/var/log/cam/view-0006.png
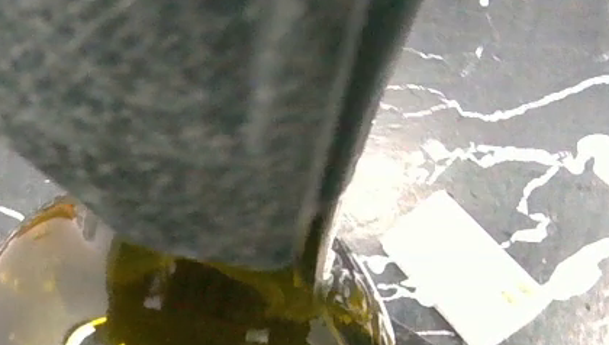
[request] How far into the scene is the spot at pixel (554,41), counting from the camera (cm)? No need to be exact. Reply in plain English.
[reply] Roughly 29 centimeters from the viewpoint.
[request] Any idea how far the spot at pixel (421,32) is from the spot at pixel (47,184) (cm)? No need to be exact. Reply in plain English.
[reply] Close to 20 centimeters.
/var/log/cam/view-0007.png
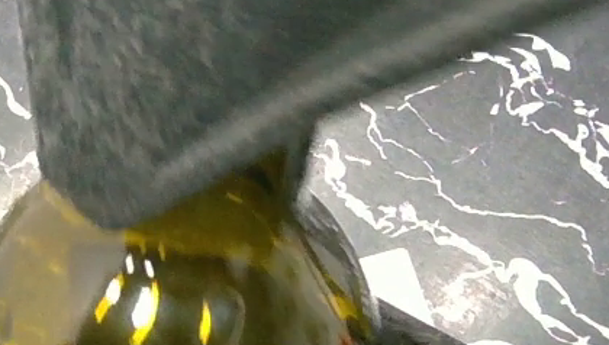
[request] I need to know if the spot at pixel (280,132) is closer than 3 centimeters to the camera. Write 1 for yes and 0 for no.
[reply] 0
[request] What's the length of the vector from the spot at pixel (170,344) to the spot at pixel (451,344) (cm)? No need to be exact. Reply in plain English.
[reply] Estimated: 5 centimeters.
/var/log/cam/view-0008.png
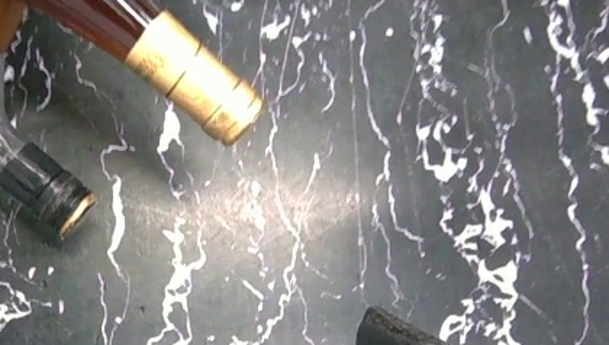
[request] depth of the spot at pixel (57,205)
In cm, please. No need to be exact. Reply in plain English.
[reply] 30 centimeters or so.
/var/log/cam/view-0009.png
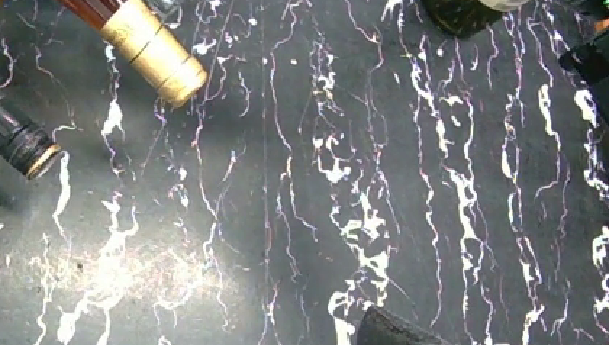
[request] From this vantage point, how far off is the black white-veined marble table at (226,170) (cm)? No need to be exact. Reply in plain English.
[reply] Roughly 50 centimeters.
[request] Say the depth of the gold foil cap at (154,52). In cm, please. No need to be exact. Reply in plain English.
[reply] Approximately 35 centimeters.
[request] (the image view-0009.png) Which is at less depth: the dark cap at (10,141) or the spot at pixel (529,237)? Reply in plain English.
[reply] Looks like the dark cap at (10,141).
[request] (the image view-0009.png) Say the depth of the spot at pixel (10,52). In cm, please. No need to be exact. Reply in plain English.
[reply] Approximately 45 centimeters.
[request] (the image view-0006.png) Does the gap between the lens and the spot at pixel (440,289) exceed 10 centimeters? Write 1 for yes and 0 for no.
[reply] 1
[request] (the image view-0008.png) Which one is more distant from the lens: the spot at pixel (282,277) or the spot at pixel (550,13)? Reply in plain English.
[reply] The spot at pixel (550,13) is the more distant one.
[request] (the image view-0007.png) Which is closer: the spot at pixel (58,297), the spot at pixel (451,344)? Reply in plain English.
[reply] The spot at pixel (58,297), by the look of it.
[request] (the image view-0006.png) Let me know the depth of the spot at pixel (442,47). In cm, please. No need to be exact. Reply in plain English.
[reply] Depth: 30 centimeters.
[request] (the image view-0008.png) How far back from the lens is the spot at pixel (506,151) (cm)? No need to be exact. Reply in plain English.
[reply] Around 48 centimeters.
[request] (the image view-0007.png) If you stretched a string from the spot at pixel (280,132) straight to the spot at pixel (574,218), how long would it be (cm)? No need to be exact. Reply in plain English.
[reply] Looks like 30 centimeters.
